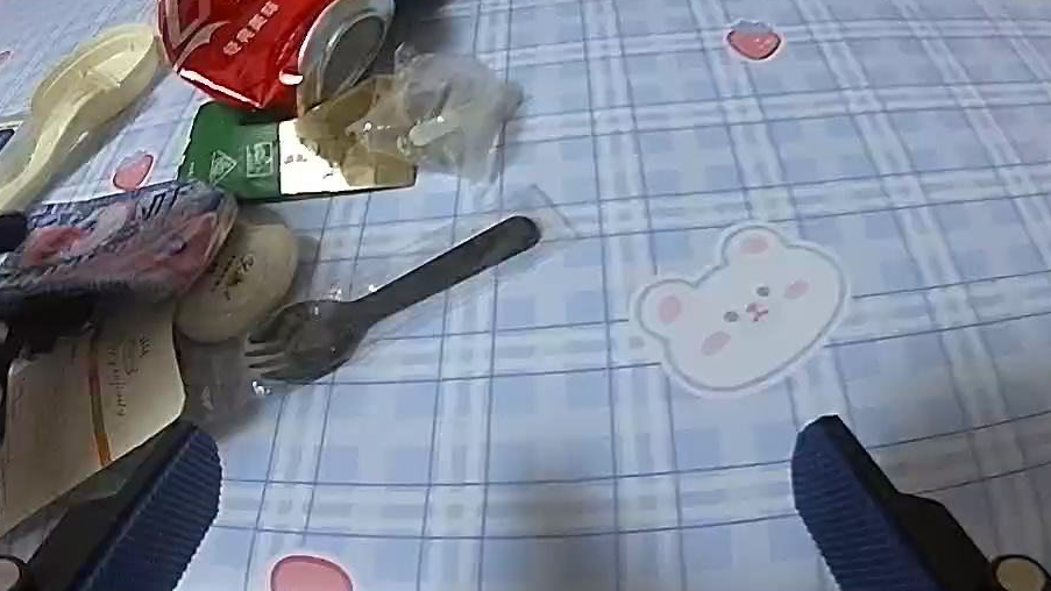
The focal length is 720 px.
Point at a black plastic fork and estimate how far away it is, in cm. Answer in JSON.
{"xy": [392, 299], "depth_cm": 23.5}
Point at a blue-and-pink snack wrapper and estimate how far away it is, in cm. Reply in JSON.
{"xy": [113, 247], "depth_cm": 24.0}
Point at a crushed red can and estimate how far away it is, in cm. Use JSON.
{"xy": [264, 8], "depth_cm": 30.3}
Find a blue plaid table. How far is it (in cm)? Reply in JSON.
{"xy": [916, 90], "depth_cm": 26.2}
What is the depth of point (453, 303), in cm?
23.2
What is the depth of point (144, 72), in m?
0.366
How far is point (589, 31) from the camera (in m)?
0.322
